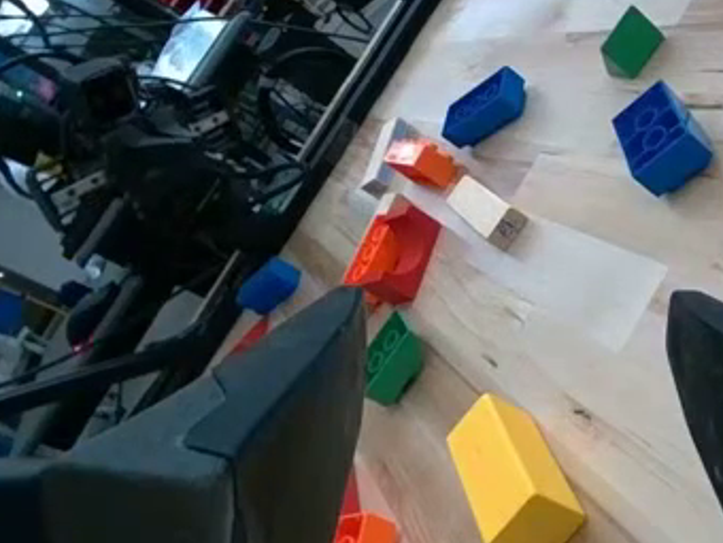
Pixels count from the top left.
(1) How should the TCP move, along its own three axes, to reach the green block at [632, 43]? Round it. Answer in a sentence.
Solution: The move that takes the tool tip to the green block at [632, 43], in its own frame, is 9 cm right, 0 cm up and 30 cm forward.
